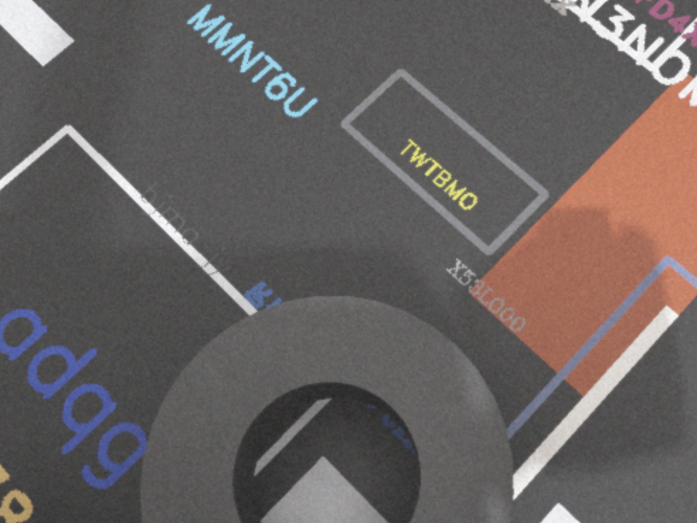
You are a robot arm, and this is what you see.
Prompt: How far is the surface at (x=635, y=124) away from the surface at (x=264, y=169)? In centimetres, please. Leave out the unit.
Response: 8.1

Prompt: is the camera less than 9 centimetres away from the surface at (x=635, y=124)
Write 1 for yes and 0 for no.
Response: 0

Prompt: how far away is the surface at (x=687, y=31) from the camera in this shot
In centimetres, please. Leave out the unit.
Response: 18.2

